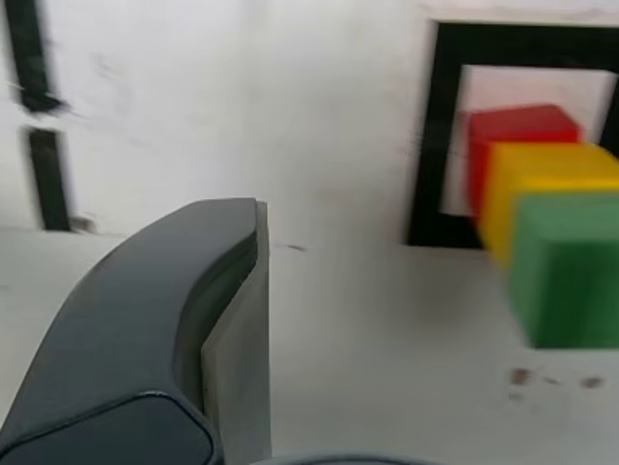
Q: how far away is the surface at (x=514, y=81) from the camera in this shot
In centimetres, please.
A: 28.8 cm
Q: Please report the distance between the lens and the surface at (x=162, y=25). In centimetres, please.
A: 27.7 cm
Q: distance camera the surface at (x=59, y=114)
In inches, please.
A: 11.6 in
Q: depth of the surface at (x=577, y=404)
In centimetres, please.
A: 36.1 cm
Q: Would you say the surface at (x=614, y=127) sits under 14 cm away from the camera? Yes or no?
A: no
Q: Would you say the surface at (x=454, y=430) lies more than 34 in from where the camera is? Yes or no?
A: no
